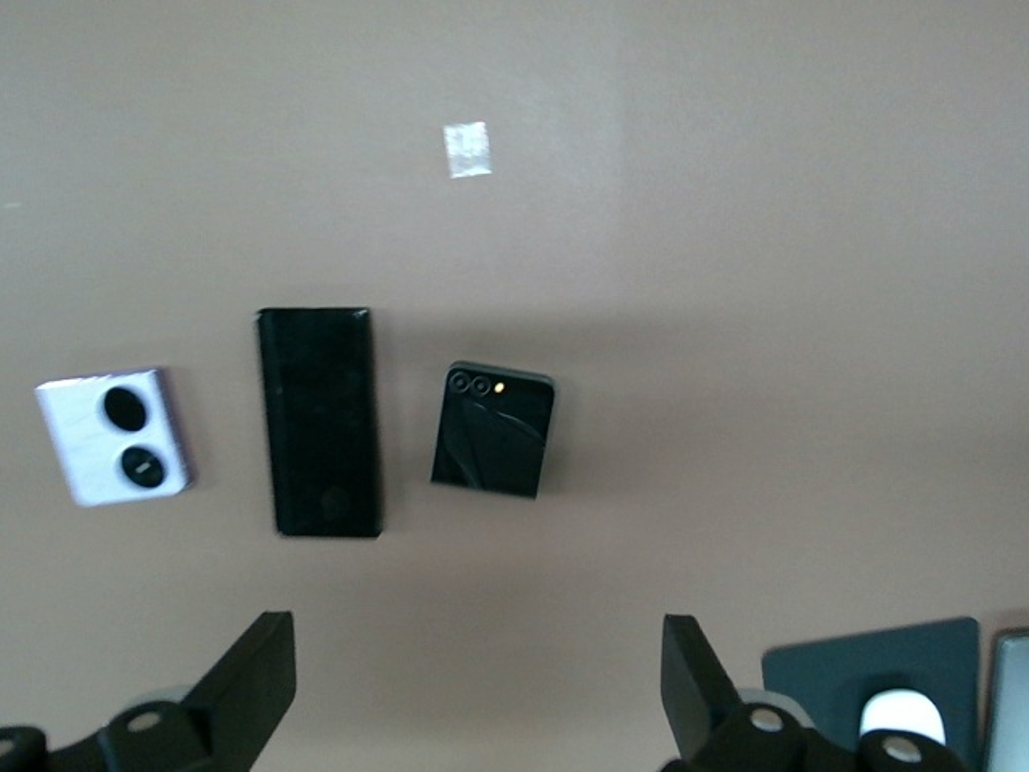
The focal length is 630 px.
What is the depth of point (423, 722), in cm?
47.9
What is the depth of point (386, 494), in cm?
43.4
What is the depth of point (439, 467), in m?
0.414
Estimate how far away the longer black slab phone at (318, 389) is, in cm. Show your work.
Real size ≈ 15.5 cm
Edge pixels: (314, 310), (326, 536)
Size in pixels = √((326 - 314)² + (536 - 310)²) = 226 px
Depth = focal length × real size / size in pixels = 630 × 15.5 / 226 = 43.2 cm
